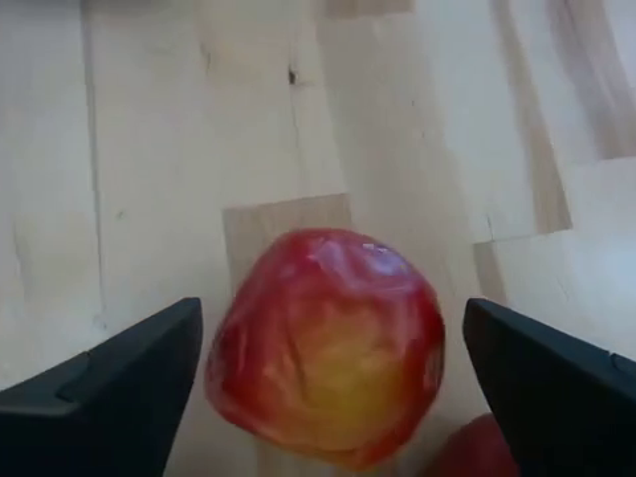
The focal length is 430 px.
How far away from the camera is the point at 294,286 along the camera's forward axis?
0.101m

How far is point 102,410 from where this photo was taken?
0.199 ft

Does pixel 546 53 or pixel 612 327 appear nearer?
pixel 612 327

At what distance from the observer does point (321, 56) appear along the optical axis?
0.169 meters

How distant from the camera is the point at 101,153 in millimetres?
150

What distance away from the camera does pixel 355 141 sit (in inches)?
6.44

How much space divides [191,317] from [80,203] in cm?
7.9

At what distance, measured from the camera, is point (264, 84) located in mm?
163

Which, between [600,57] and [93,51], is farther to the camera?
[600,57]

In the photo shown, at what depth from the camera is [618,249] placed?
6.66 inches

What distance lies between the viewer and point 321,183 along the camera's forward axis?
0.158 m

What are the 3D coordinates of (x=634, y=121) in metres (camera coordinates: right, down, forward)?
(0.131, -0.049, 0.182)

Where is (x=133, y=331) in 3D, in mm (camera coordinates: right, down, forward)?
(-36, 18, 82)

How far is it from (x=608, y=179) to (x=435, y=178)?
0.072 meters

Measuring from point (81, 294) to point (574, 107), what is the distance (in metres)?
0.201

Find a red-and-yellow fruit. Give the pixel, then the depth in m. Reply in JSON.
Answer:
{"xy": [325, 347], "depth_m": 0.097}

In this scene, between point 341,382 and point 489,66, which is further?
point 489,66

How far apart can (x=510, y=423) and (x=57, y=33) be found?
7.51 inches
